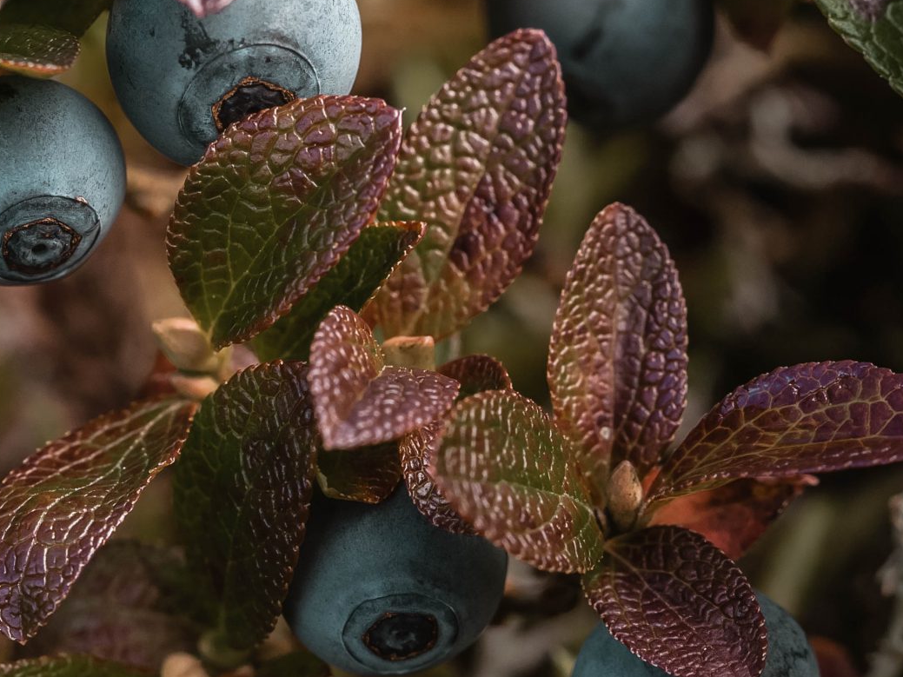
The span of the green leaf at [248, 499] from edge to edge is 5 millimetres.
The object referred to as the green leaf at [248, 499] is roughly 10 millimetres long.
